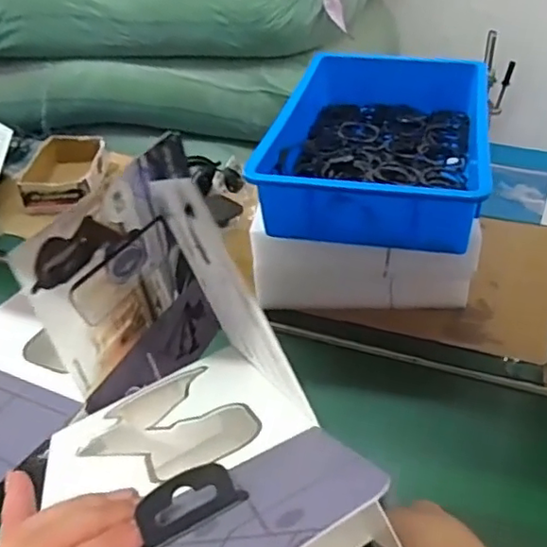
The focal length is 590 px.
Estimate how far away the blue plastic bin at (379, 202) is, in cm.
80.9
